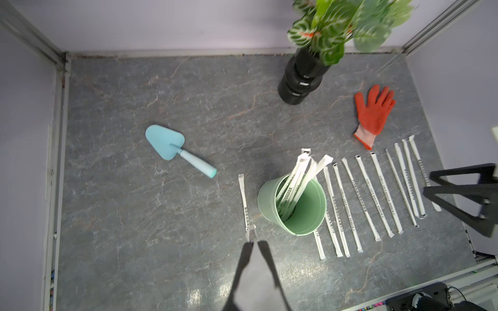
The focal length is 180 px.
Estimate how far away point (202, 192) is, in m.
0.452
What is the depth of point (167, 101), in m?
0.490
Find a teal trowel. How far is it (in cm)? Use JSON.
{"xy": [166, 140], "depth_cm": 45.8}
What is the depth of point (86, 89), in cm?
46.4
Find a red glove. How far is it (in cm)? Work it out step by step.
Pixel: (372, 114)
Opposite edges: (356, 107), (385, 122)
Apparent span = sqrt((385 - 356)^2 + (122 - 107)^2) = 33 px
Actual span: about 10.5 cm
Distance = focal length * actual span / apparent span = 180 * 10.5 / 33 = 57.3 cm
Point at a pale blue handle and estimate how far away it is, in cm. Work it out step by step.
Pixel: (203, 166)
Opposite edges: (180, 149), (215, 174)
Apparent span = sqrt((215 - 180)^2 + (174 - 149)^2) = 43 px
Actual span: about 11.0 cm
Distance = focal length * actual span / apparent span = 180 * 11.0 / 43 = 46.0 cm
